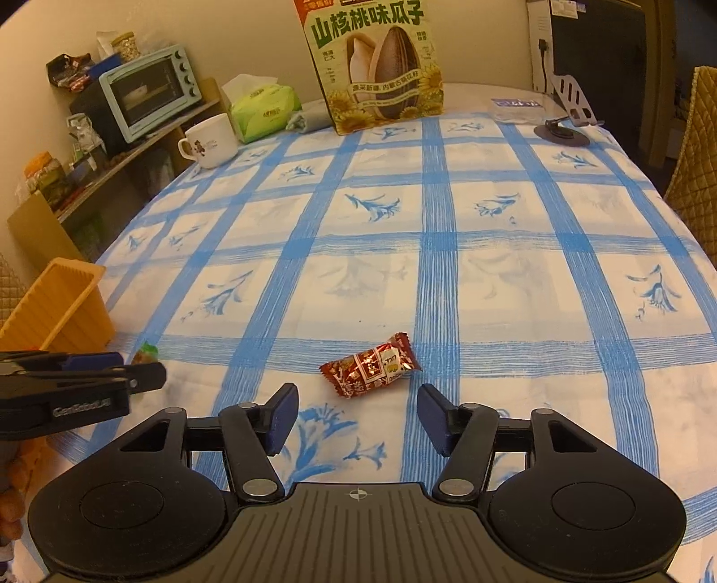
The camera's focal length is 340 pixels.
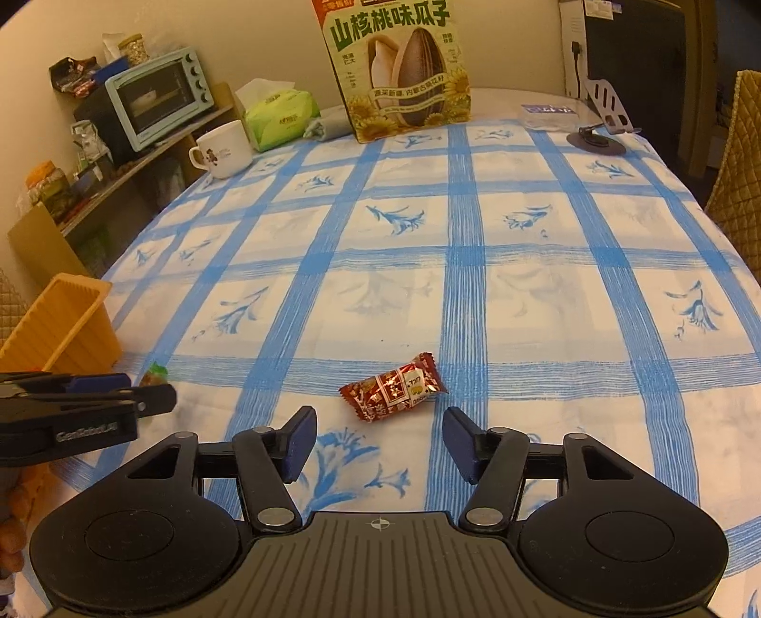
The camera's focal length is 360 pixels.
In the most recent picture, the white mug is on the left.
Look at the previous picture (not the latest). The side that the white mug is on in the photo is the left.
